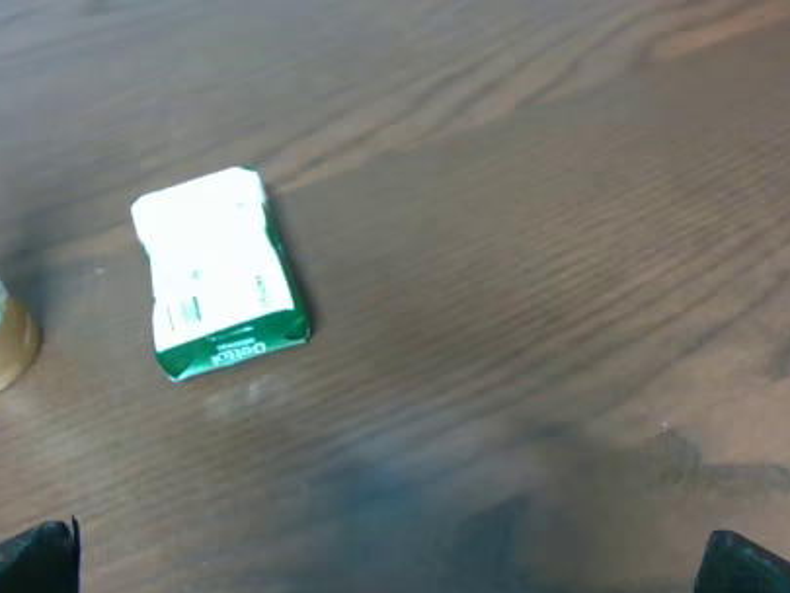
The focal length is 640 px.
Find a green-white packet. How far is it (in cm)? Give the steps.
Location: (227, 311)
Endpoints: (154, 290), (281, 250)
Size in the image = √((281 - 154)² + (290 - 250)²) = 133 px
Physical size ≈ 5.1 cm
Distance from the camera = focal length · physical size / size in the image = 640 · 5.1 / 133 = 24.5 cm
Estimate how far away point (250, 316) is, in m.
0.232
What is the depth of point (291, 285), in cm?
24.3
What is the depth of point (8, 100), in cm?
38.7
